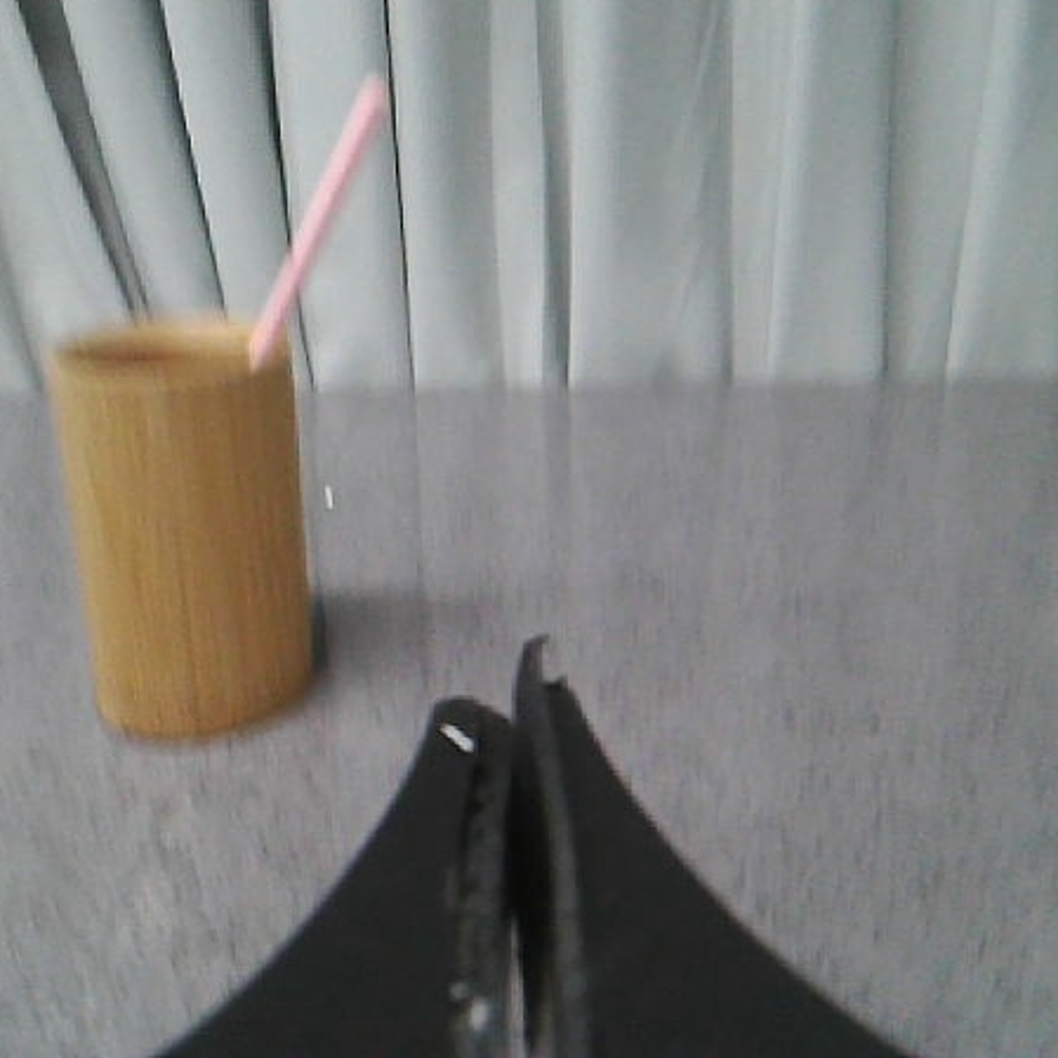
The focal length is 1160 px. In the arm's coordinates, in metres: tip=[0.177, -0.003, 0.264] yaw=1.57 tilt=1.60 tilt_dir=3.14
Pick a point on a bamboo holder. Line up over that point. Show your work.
Bamboo holder: pixel (180, 434)
Spot straight below the gripper: below the image
Error right in the image ≈ -0.105 m
Error up in the image ≈ 0.255 m
Image right, in the arm's axes = (cos(yaw), sin(yaw)) = (cos(1.57), sin(1.57)) = (0.001, 1.000)
Image up, in the arm's axes = (-sin(yaw), cos(yaw)) = (-1.000, 0.001)
Move = error right · image right + error up · image up = -0.105 · (0.001, 1.000) + 0.255 · (-1.000, 0.001) = (-0.255, -0.105) m
Goal = tip + move = (0.177, -0.003) + (-0.255, -0.105) = (-0.078, -0.108) m
Distance to move = √((-0.255)² + (-0.105)²) = 0.276 m
Lined up already (within 0.02 m)? 0.276 ≥ 0.02, so no
